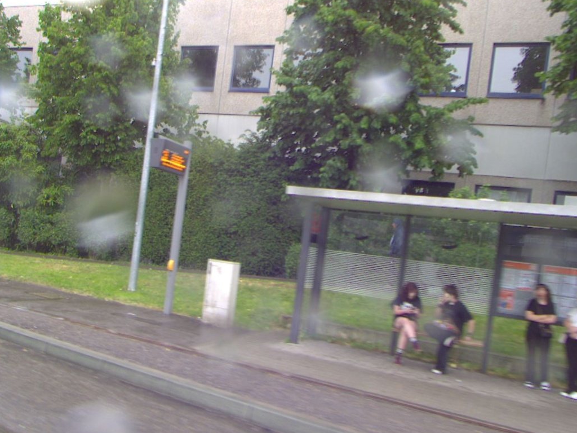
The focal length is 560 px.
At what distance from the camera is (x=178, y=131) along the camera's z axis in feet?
75.7

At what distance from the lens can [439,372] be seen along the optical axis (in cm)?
852

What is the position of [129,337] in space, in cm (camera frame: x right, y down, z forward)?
(-236, 173, 798)

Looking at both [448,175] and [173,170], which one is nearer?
[173,170]

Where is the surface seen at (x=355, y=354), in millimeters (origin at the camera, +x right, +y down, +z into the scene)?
(1100, 2210, 9232)

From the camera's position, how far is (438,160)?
16.5 metres

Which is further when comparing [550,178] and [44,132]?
[44,132]

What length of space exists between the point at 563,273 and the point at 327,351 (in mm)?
3794

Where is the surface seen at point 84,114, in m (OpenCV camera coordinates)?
(-6.86, -3.28, 18.44)

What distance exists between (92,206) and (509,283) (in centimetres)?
1566

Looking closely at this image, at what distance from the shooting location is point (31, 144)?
838 inches

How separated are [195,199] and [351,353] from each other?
375 inches

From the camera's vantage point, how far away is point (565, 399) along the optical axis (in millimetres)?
8018

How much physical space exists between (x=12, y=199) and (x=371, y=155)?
12.9 metres

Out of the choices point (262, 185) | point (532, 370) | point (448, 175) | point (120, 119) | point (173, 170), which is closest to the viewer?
point (532, 370)

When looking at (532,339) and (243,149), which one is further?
(243,149)

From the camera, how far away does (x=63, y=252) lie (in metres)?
19.1

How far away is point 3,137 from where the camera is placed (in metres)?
18.5

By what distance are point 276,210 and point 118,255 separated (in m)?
6.02

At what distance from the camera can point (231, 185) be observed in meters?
17.3

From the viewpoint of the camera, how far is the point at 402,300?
925 cm

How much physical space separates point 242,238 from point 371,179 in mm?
4222

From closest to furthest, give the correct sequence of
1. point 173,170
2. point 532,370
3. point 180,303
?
point 532,370
point 173,170
point 180,303
